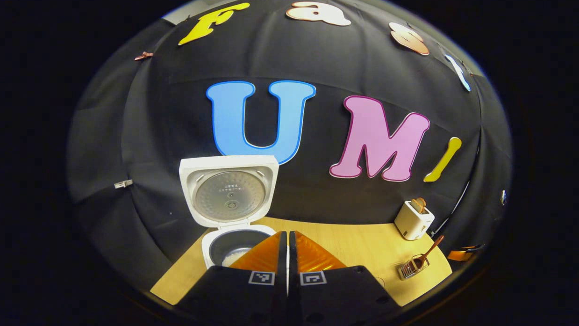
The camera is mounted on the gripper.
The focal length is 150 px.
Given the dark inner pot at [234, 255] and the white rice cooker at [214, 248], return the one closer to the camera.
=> I'd say the white rice cooker.
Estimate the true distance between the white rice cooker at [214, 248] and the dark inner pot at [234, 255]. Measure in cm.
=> Around 10.5 cm.
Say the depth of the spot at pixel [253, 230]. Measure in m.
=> I'd estimate 0.402 m.
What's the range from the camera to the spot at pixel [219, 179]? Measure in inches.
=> 12.5 in from the camera.
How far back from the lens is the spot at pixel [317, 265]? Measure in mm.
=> 69 mm or so.
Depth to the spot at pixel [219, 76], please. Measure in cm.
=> I'd estimate 35.4 cm.
